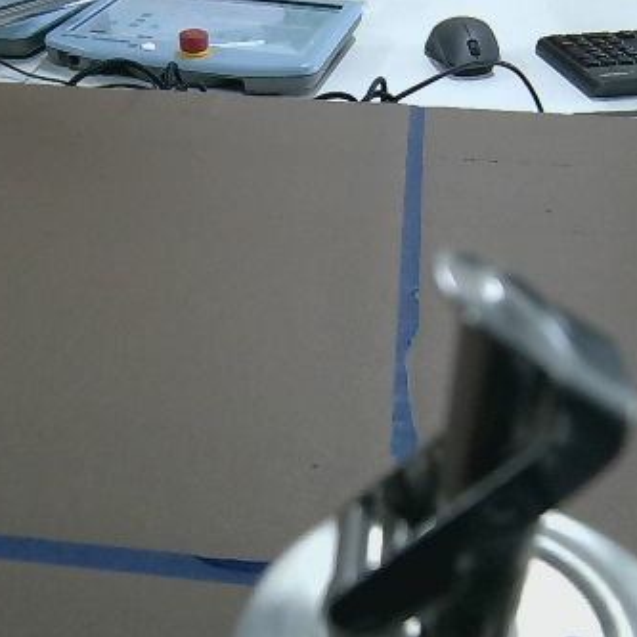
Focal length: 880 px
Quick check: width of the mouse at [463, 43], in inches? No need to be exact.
3 in
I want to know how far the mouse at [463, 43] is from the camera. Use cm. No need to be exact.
93 cm
